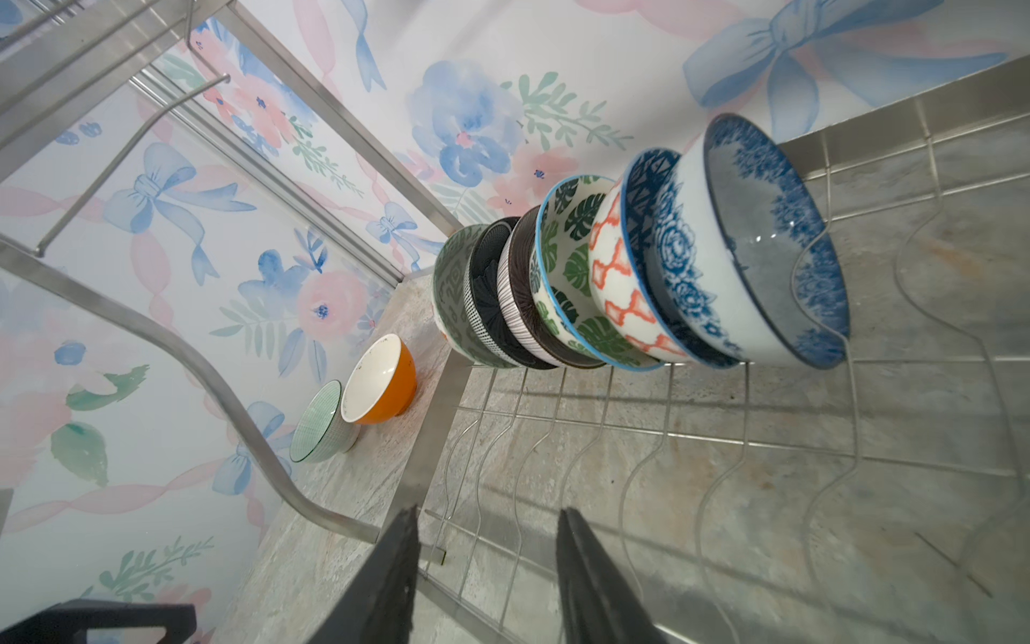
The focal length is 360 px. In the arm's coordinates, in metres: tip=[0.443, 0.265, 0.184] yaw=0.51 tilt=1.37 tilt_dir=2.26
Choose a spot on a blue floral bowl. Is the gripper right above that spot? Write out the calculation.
Blue floral bowl: pixel (710, 260)
Where the gripper would land: (696, 631)
Offset right in the image ≈ 0.084 m
Offset up in the image ≈ 0.084 m
Image right, in the arm's axes = (cos(yaw), sin(yaw)) = (cos(0.51), sin(0.51)) = (0.873, 0.488)
Image up, in the arm's axes = (-sin(yaw), cos(yaw)) = (-0.488, 0.873)
Move = offset right × image right + offset up × image up = 0.084 × (0.873, 0.488) + 0.084 × (-0.488, 0.873) = (0.032, 0.114) m
Target = tip + move = (0.443, 0.265) + (0.032, 0.114) = (0.475, 0.379) m
Distance to move = √(0.032² + 0.114²) = 0.118 m
Lined up (within 0.02 m)? 0.118 ≥ 0.02, so no
